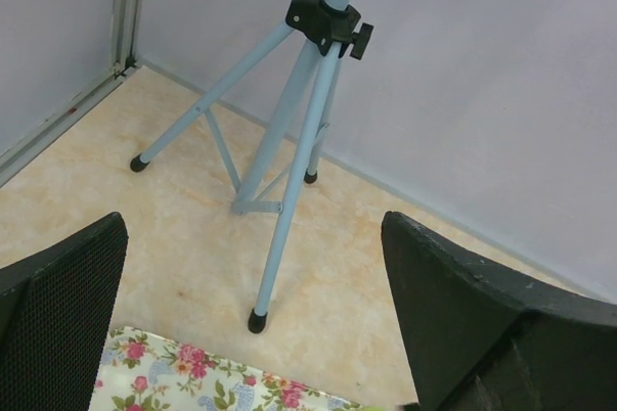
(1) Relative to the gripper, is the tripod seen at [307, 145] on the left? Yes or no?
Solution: no
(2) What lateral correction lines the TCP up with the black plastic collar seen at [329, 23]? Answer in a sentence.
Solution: The horizontal offset in the image from the tool tip to the black plastic collar seen at [329, 23] is 5.8 centimetres to the right.
